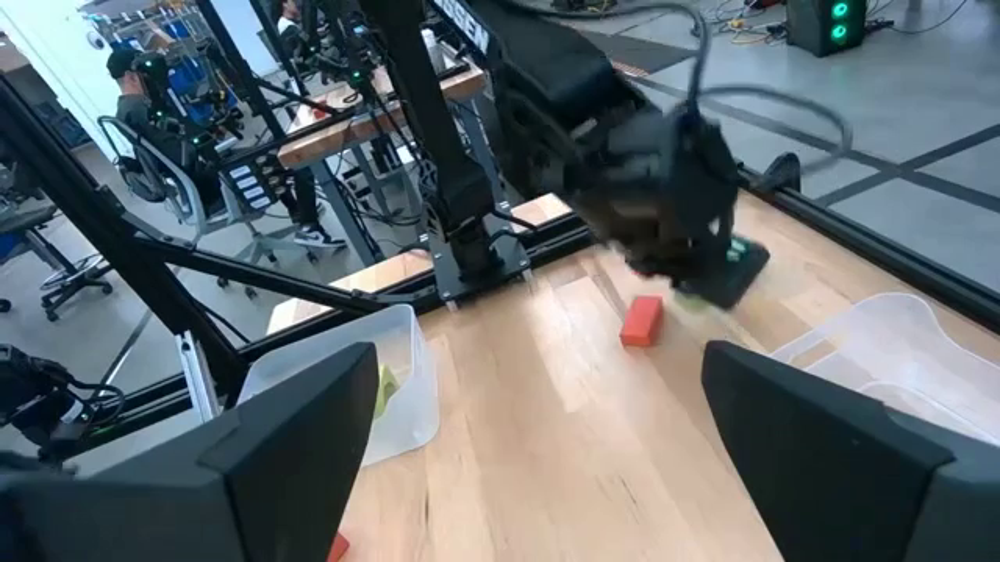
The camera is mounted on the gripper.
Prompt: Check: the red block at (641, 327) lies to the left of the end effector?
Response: no

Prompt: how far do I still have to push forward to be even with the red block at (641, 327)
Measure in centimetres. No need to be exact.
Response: ~35 cm

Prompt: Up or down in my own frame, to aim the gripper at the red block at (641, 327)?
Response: down

